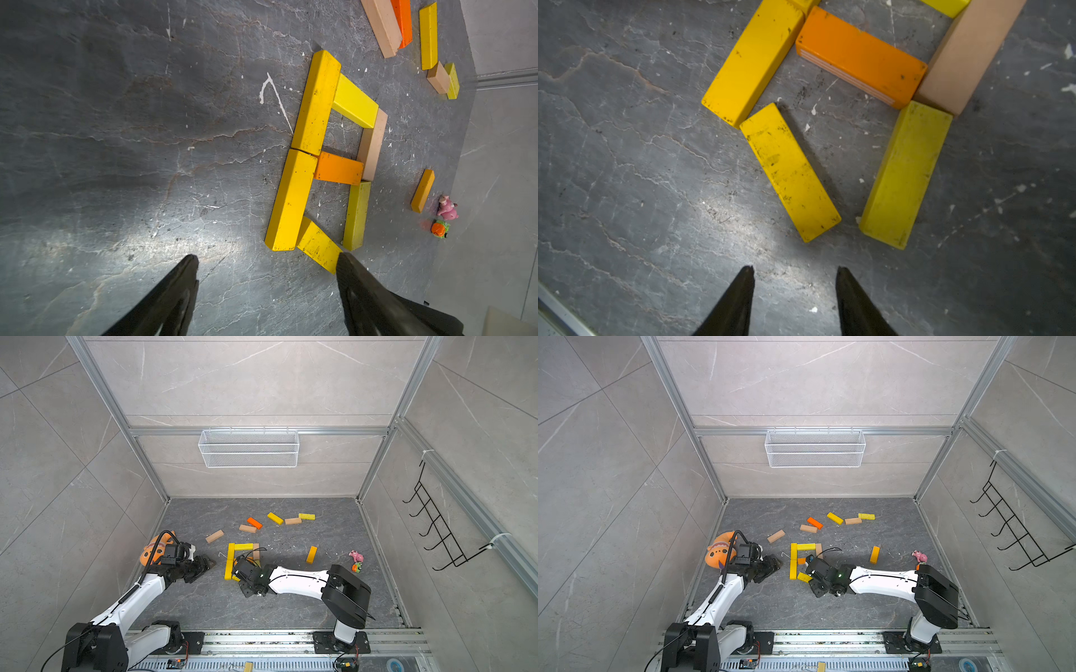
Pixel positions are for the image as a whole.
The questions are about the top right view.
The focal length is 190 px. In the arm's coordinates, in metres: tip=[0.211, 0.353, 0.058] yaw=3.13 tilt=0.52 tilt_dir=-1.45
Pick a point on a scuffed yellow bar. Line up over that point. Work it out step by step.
Scuffed yellow bar: pixel (789, 171)
Spot straight below the gripper: (803, 243)
Gap right in the image ≈ -0.010 m
Gap up in the image ≈ 0.051 m
Image right, in the arm's axes = (cos(yaw), sin(yaw)) = (cos(3.13), sin(3.13)) = (-1.000, 0.012)
Image up, in the arm's axes = (-sin(yaw), cos(yaw)) = (-0.012, -1.000)
Move = gap right × image right + gap up × image up = -0.010 × (-1.000, 0.012) + 0.051 × (-0.012, -1.000) = (0.009, -0.051) m
Target = tip + move = (0.211, 0.353) + (0.009, -0.051) = (0.220, 0.302) m
Distance to move = √(0.009² + (-0.051)²) = 0.052 m
Lined up before the move (within 0.02 m)? 0.052 ≥ 0.02, so no
